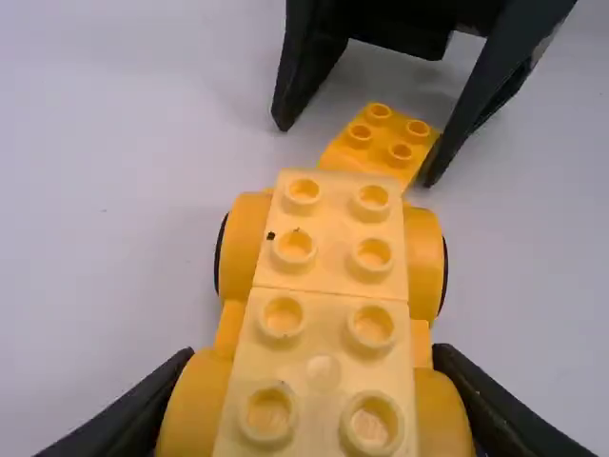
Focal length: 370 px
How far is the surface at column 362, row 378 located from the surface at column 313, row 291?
0.7 inches
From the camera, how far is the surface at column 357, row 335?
2.6 inches
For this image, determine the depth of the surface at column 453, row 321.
4.7 inches
